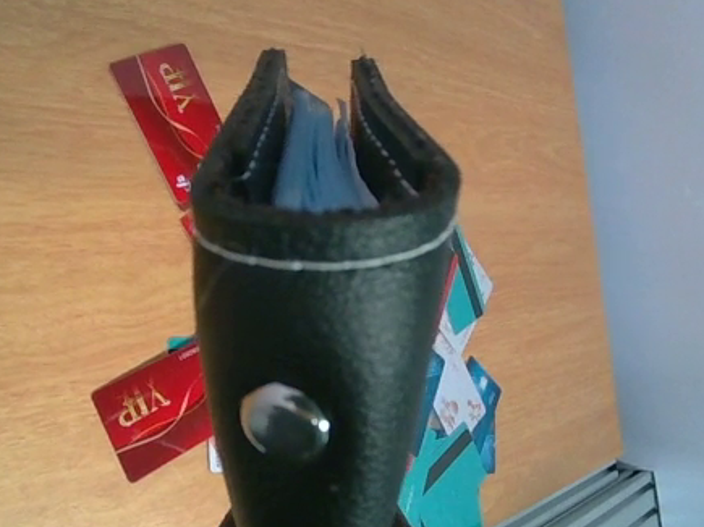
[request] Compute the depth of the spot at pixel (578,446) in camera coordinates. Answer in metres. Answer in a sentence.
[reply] From the viewpoint of this photo, the spot at pixel (578,446) is 0.647 m away.
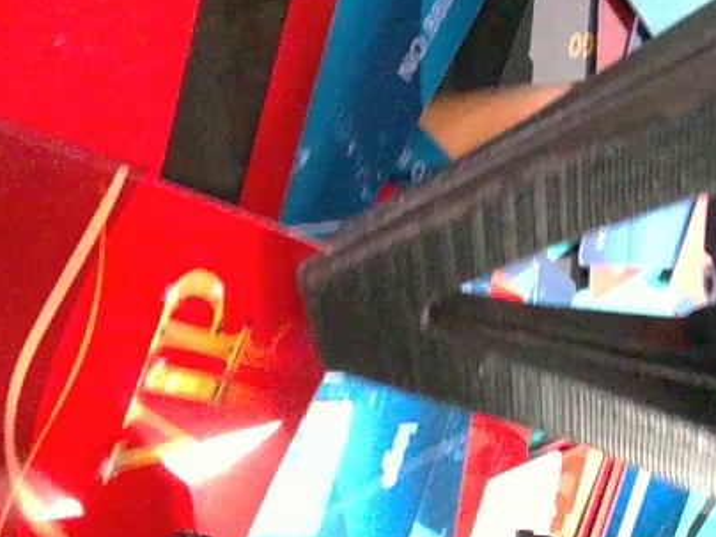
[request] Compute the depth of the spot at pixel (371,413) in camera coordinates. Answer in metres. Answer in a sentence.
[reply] From the viewpoint of this photo, the spot at pixel (371,413) is 0.112 m away.
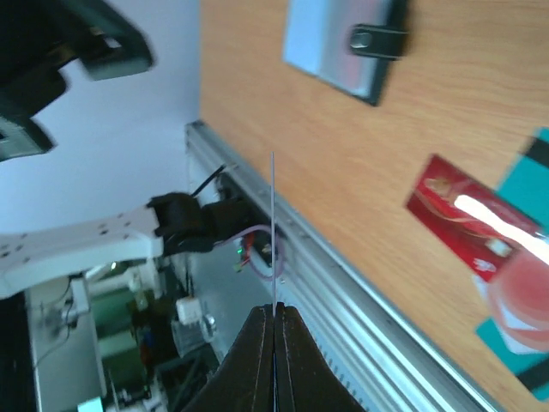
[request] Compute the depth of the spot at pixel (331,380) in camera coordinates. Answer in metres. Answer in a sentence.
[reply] From the viewpoint of this photo, the spot at pixel (331,380) is 0.057 m away.
